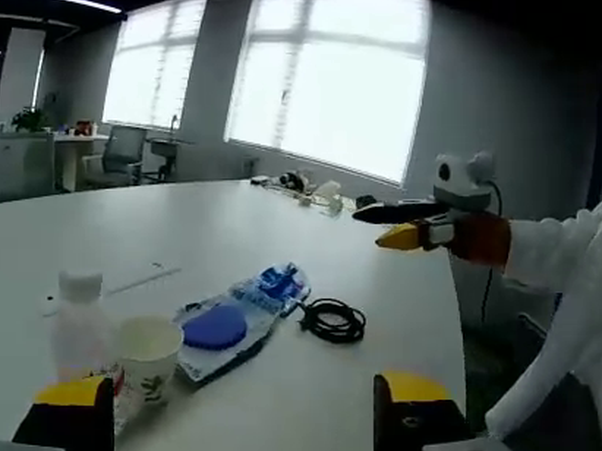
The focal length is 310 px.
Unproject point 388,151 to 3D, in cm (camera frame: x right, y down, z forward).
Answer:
(72.3, -59.3, 238.5)

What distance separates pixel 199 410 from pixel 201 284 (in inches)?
11.11

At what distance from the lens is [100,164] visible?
103.46 inches

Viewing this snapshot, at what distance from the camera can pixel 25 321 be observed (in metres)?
0.276

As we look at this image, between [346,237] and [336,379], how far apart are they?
0.728 m

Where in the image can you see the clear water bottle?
[76, 333]

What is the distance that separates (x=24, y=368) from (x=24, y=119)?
352.4 centimetres

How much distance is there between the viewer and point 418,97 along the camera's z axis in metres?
2.205

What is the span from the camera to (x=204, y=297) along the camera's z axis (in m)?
0.490

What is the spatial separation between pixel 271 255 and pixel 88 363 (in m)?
0.597

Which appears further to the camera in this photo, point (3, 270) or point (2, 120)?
point (2, 120)

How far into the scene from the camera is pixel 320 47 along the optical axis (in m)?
2.433

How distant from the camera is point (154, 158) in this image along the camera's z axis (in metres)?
2.975

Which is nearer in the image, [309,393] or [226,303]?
[309,393]

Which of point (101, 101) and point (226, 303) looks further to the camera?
point (101, 101)

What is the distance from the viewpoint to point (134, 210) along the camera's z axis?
2.647 feet

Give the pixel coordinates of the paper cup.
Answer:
[147, 359]

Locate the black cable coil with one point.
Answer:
(331,321)

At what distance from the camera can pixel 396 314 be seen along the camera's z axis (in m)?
0.616

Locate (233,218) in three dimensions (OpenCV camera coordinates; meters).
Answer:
(-0.214, -0.022, 0.970)
